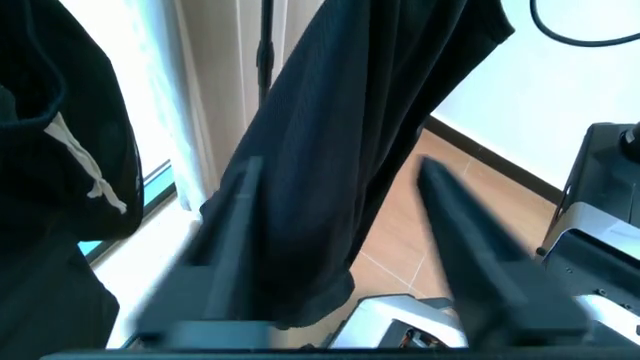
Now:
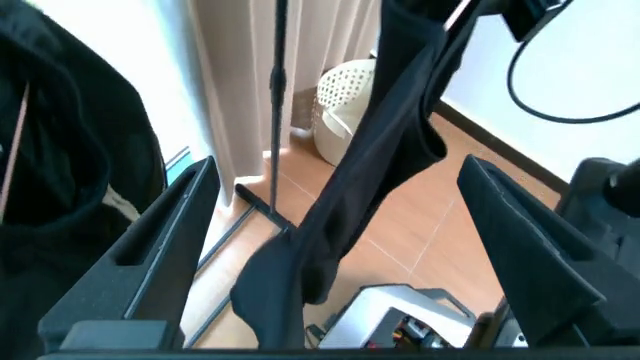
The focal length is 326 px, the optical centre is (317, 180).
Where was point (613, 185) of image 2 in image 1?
[630, 141]
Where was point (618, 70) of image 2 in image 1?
[595, 70]
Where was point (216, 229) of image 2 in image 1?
hidden
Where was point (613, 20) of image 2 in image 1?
[585, 21]
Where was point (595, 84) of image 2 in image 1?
[575, 85]
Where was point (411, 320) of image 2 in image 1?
[416, 334]
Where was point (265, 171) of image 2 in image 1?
hidden
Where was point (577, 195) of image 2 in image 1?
[594, 157]
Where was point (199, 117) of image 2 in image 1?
[180, 107]
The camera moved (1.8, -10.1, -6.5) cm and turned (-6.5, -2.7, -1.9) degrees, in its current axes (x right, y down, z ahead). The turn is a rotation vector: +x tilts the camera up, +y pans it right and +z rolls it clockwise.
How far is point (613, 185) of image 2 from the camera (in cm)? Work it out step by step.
Same point in image 1: (630, 141)
Lens distortion: small
Without the rotation = (630, 141) rotated by (6.5, 2.7, 1.9) degrees = (669, 111)
Parallax in y = 111 − 185 = -74 px
Pixels from centre = 111 − 180 = -69 px
Depth = (focal length × move down − pixels from centre × move ahead) ÷ parallax = (326 × (-10.1) − (-69) × (-6.5)) ÷ (-74) = (-3292.6 − 448.5) ÷ (-74) = -3741.1 ÷ (-74) = 50.6 cm
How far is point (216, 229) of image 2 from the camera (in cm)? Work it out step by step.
Same point in image 1: hidden, so can't triangulate
Depth by eye ≈ 129.6 cm
